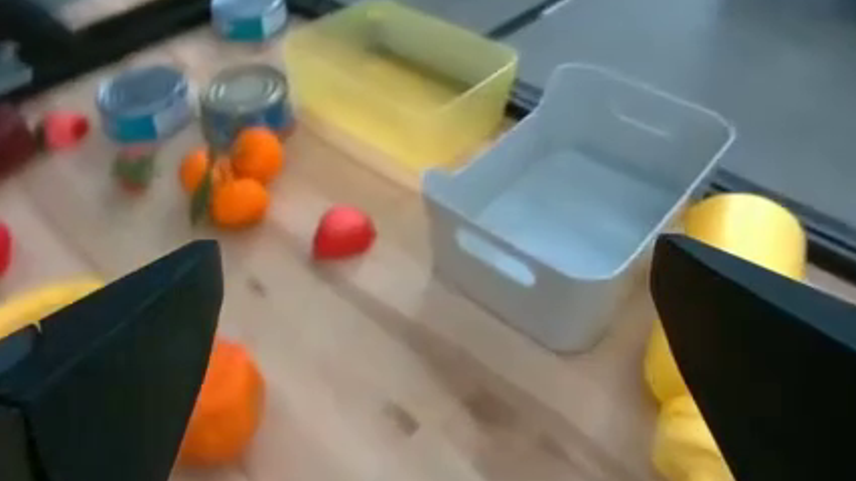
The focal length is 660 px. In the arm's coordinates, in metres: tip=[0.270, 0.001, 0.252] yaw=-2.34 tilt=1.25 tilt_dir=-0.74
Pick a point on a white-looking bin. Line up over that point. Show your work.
White-looking bin: at (552, 210)
Where the gripper would land: below the picture
Offset right in the picture ≈ 0.083 m
Offset up in the picture ≈ 0.295 m
Picture right, in the arm's axes = (cos(yaw), sin(yaw)) = (cos(-2.34), sin(-2.34)) = (-0.696, -0.718)
Picture up, in the arm's axes = (-sin(yaw), cos(yaw)) = (0.718, -0.696)
Move = offset right × picture right + offset up × picture up = 0.083 × (-0.696, -0.718) + 0.295 × (0.718, -0.696) = (0.154, -0.265) m
Goal = tip + move = (0.270, 0.001) + (0.154, -0.265) = (0.424, -0.264) m
Distance to move = √(0.154² + (-0.265)²) = 0.306 m
Lined up before the move (within 0.02 m)? 0.306 ≥ 0.02, so no
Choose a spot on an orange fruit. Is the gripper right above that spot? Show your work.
Orange fruit: at (258, 145)
Where the gripper would land: below the picture
Offset right in the picture ≈ -0.141 m
Offset up in the picture ≈ 0.342 m
Picture right, in the arm's axes = (cos(yaw), sin(yaw)) = (cos(-2.34), sin(-2.34)) = (-0.696, -0.718)
Picture up, in the arm's axes = (-sin(yaw), cos(yaw)) = (0.718, -0.696)
Move = offset right × picture right + offset up × picture up = -0.141 × (-0.696, -0.718) + 0.342 × (0.718, -0.696) = (0.344, -0.137) m
Goal = tip + move = (0.270, 0.001) + (0.344, -0.137) = (0.614, -0.136) m
Distance to move = √(0.344² + (-0.137)²) = 0.370 m
Lined up (within 0.02 m)? 0.370 ≥ 0.02, so no
